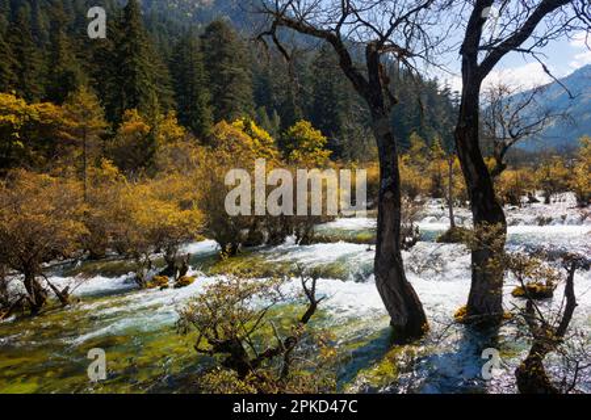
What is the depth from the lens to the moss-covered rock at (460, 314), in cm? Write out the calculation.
Opposite edges: (465, 305), (457, 322)
True span across the view ≈ 38.1 cm
Apparent span = √((465 - 457)² + (322 - 305)²) = 19 px
Focal length ≈ 450 px
Distance from the camera = focal length · true span / apparent span = 450 · 38.1 / 19 = 902.4 cm
